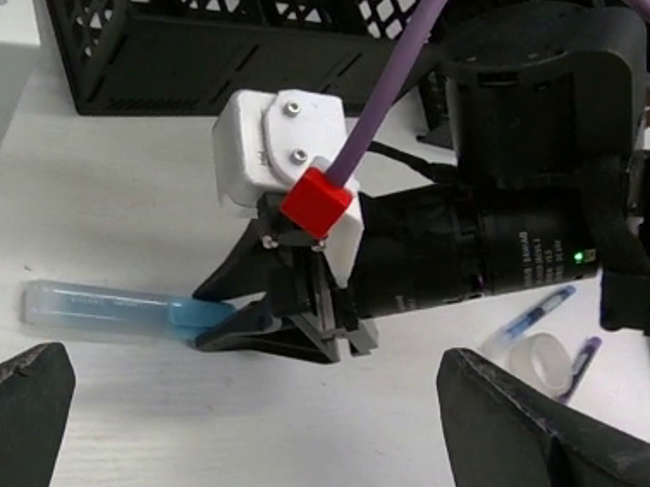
How far the fingers are from the blue pen at (504,338)? A rough figure will do.
~16 inches
